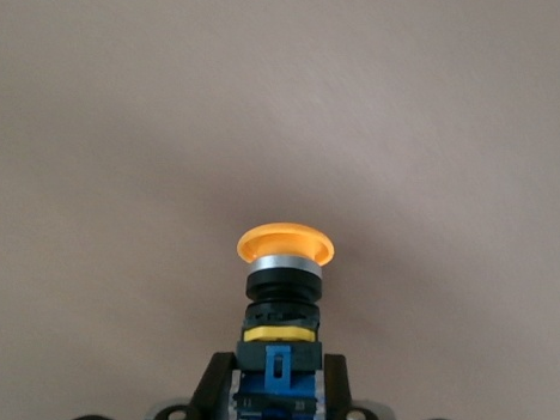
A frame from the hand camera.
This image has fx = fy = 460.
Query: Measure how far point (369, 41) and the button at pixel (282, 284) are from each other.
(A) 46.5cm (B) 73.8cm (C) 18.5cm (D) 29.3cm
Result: C
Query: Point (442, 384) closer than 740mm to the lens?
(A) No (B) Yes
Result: B
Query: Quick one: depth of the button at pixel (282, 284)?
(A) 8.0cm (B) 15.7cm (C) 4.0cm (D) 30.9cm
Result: B
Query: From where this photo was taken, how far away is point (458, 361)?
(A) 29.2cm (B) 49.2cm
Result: A
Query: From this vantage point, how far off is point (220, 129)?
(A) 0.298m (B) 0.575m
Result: A
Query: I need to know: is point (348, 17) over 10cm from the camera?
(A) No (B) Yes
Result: B
